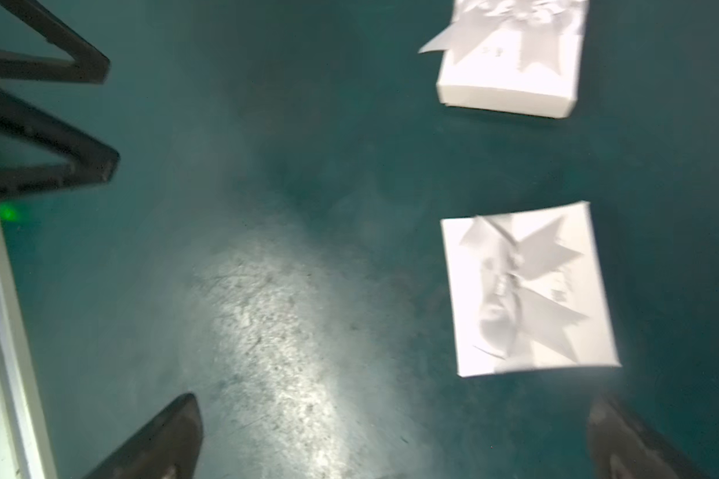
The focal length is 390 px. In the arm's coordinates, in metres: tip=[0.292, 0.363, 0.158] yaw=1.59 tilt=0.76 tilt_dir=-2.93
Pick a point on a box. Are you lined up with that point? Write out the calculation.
Box: pixel (529, 303)
Going straight down, the gripper lands at: (430, 358)
Offset right in the picture ≈ 0.054 m
Offset up in the picture ≈ 0.029 m
Picture right, in the arm's axes = (cos(yaw), sin(yaw)) = (cos(1.59), sin(1.59)) = (-0.019, 1.000)
Picture up, in the arm's axes = (-sin(yaw), cos(yaw)) = (-1.000, -0.019)
Move = offset right × picture right + offset up × picture up = 0.054 × (-0.019, 1.000) + 0.029 × (-1.000, -0.019) = (-0.030, 0.053) m
Target = tip + move = (0.292, 0.363) + (-0.030, 0.053) = (0.262, 0.416) m
Length of the move = √((-0.030)² + 0.053²) = 0.061 m
Lined up (within 0.02 m)? 0.061 ≥ 0.02, so no
